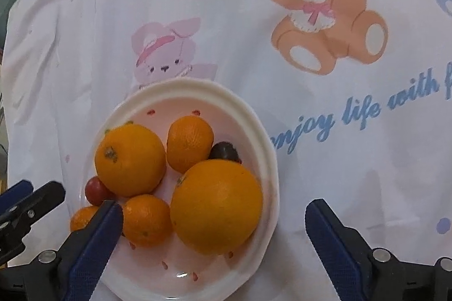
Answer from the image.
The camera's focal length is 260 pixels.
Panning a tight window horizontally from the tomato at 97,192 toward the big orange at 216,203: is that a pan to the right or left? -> Right
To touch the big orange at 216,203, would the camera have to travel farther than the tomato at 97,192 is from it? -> No
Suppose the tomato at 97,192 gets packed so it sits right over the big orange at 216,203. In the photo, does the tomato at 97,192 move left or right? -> Right
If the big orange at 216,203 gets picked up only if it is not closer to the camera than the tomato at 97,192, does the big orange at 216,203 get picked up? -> No
